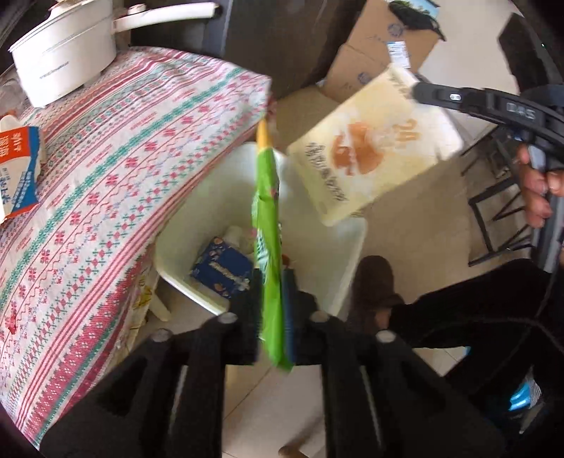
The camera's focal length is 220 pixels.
Prompt: whether pixel <153, 73> is farther from the viewer than pixel <133, 173>
Response: yes

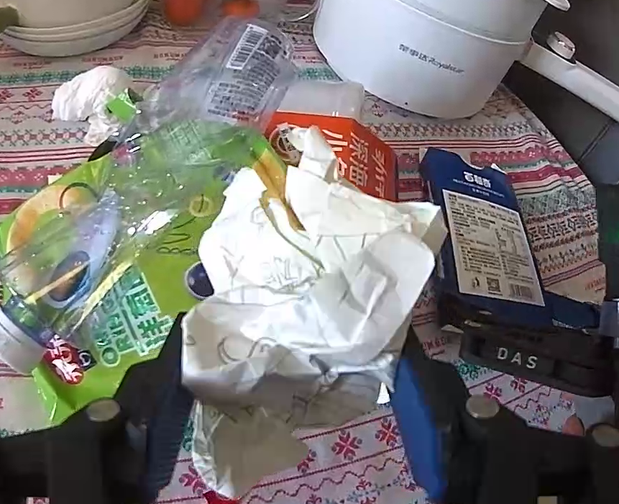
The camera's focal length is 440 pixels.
Prompt: whether pixel <454, 94> is farther from the viewer than pixel <239, 71>
Response: yes

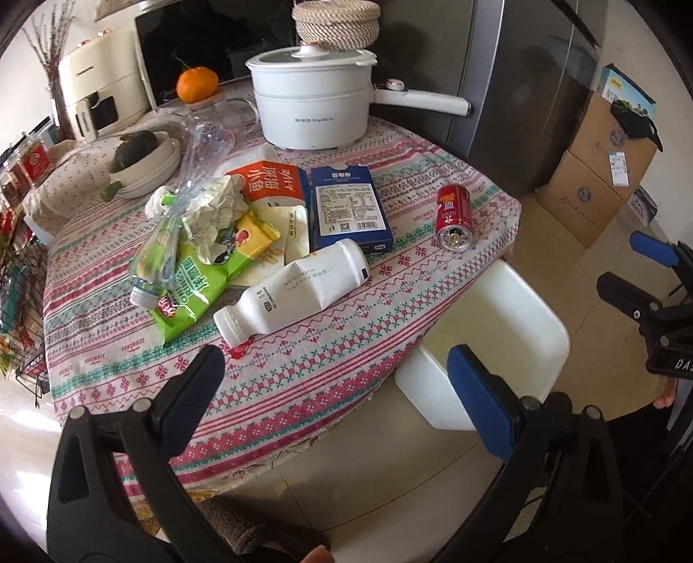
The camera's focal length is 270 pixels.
Prompt: whether pixel <131, 341> is farther from the viewer than pixel <274, 93>
Response: no

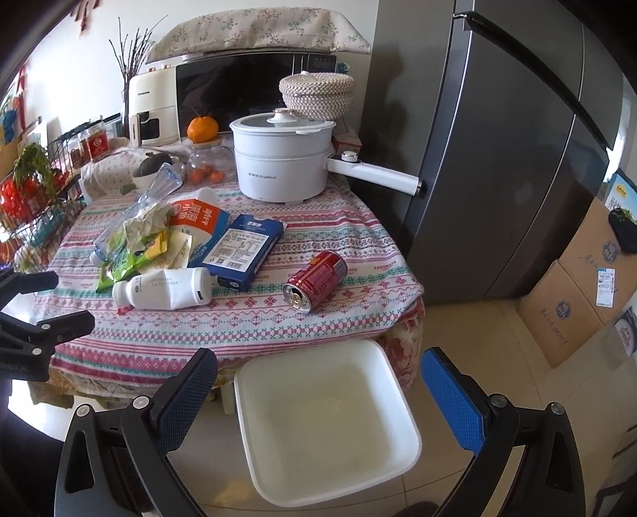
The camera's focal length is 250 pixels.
Prompt: whether pixel <446, 326> is farther from the viewer than pixel <147, 345>
Response: yes

